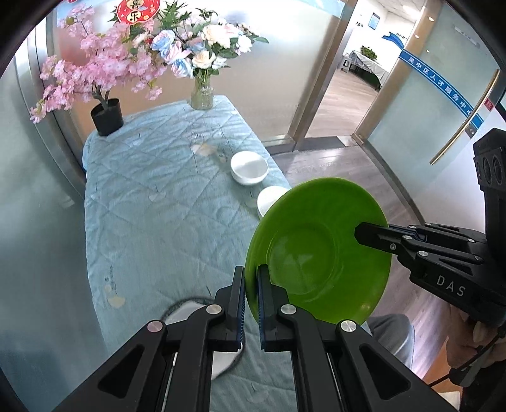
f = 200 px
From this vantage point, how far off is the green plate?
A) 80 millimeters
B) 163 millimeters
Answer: B
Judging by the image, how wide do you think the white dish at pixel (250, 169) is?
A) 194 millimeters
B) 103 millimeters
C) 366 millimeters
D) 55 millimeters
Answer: B
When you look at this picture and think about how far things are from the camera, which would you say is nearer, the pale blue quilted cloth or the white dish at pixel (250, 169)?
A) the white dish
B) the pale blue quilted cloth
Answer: B
